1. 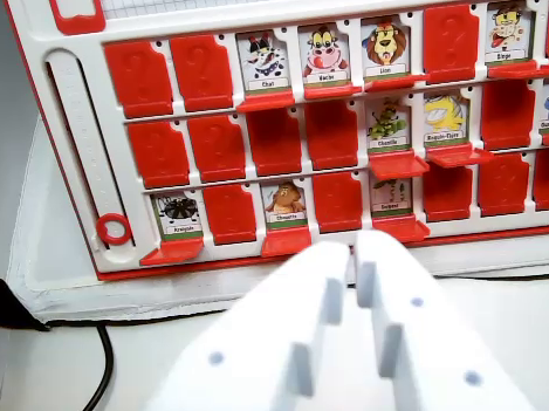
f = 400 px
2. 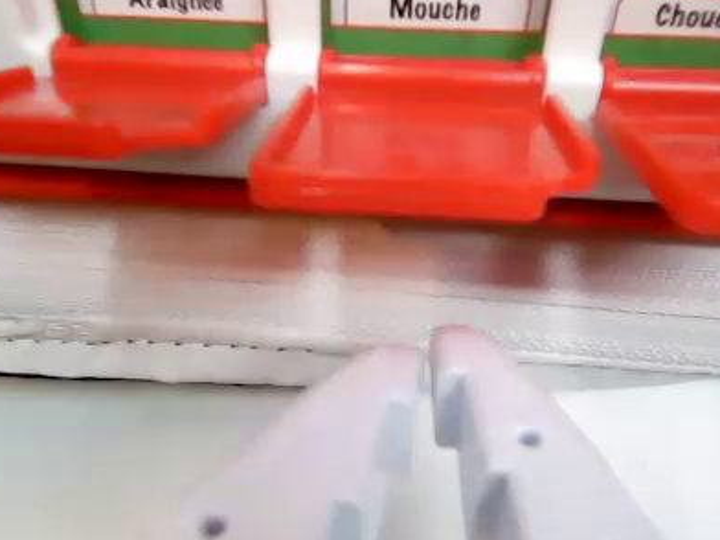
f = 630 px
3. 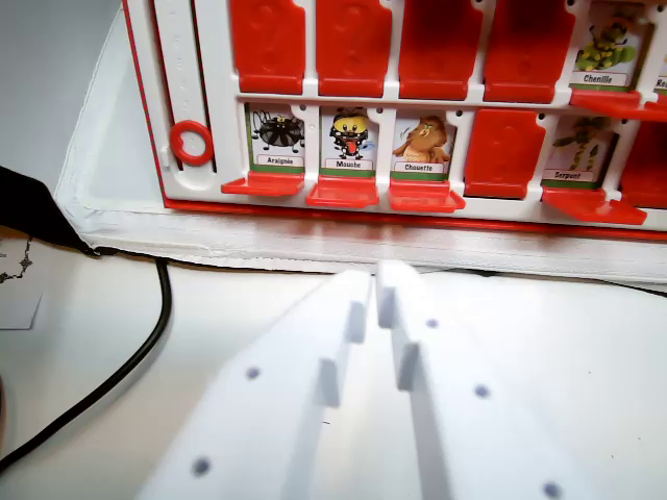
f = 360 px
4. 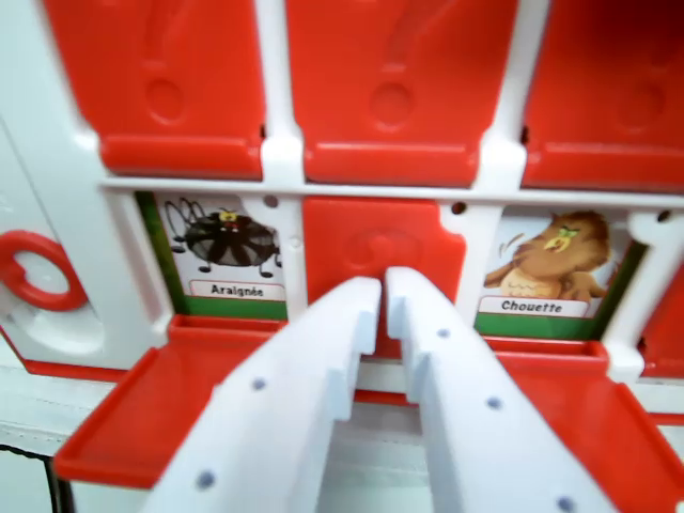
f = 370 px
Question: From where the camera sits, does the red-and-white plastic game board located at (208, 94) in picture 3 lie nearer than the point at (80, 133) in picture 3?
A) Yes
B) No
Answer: A

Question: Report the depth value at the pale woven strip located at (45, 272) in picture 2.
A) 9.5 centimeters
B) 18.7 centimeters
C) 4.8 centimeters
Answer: A

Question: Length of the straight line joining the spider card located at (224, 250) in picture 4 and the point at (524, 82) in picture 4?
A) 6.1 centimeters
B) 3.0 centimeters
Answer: A

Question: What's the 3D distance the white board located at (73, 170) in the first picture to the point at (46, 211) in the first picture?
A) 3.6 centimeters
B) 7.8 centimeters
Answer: B

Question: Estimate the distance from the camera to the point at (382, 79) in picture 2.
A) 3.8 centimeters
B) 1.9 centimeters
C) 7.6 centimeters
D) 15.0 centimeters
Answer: C

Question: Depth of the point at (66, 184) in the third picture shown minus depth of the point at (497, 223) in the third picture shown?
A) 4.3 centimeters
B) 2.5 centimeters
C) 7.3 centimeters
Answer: B

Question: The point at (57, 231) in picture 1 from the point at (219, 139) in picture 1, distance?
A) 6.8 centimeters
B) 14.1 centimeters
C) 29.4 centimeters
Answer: B

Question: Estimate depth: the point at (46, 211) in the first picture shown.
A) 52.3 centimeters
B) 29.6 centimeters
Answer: B

